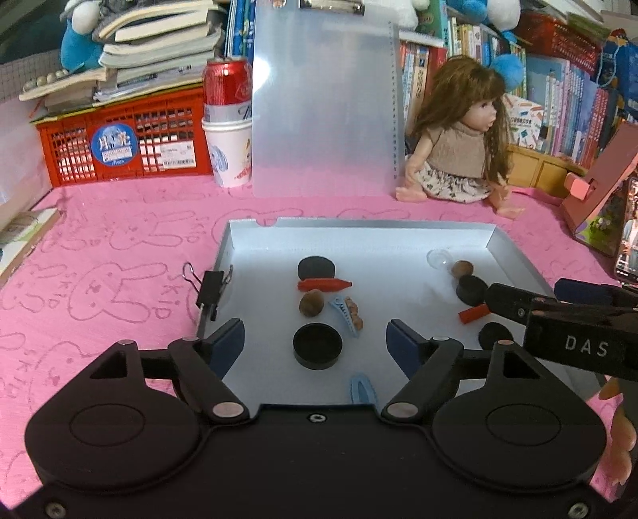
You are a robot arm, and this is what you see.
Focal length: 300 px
depth from camera for pixel (x=193, y=229)
No need to be exact.
I'd say 32 cm.

pixel (x=249, y=453) further than 3 cm from cam
Yep

What depth does the camera see pixel (x=473, y=278) at? No need to be exact.
I'd estimate 26 cm.

Measured from the camera, is pixel (x=116, y=48) farther than pixel (x=475, y=359)?
Yep

Find the distance between pixel (x=287, y=140) and the camera. No need to be exact.
Looks like 39 cm.

I need the actual distance from pixel (x=427, y=23) to pixel (x=287, y=140), not the on-screen one. No need to be exact.
~36 cm

Please verify whether the lens is less than 18 cm from pixel (x=427, y=23).
Nope

